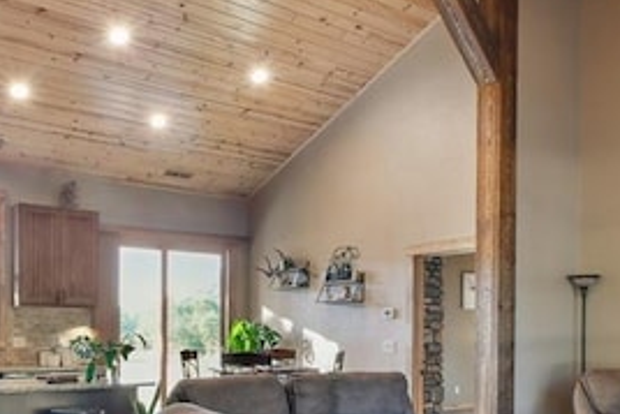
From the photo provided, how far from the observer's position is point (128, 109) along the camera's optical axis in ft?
23.7

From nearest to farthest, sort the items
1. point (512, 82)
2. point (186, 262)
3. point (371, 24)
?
point (512, 82)
point (371, 24)
point (186, 262)

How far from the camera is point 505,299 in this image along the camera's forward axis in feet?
17.2

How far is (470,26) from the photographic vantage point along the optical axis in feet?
17.6

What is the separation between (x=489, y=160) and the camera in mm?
5449

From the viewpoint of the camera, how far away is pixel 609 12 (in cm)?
596

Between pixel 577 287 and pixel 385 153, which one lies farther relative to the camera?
pixel 385 153

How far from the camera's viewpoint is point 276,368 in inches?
285

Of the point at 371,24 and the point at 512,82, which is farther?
the point at 371,24

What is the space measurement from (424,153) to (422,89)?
60 centimetres

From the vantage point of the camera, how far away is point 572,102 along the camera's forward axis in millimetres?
6003

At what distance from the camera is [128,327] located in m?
8.21

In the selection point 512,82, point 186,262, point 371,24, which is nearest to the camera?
point 512,82

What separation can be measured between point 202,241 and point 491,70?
4518 mm

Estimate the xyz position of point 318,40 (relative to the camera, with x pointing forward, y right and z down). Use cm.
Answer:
(675, 8, -145)

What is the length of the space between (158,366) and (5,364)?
1.73 m

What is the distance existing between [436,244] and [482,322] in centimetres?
127

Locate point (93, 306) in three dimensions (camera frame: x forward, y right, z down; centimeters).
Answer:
(780, -233, 110)

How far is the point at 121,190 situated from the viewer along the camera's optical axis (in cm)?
832

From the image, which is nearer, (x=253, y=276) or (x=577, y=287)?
(x=577, y=287)

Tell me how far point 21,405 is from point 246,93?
3.76 m

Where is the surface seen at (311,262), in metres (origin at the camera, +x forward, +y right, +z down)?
(8.05, 0.02, 0.64)

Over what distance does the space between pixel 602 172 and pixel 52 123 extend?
502cm
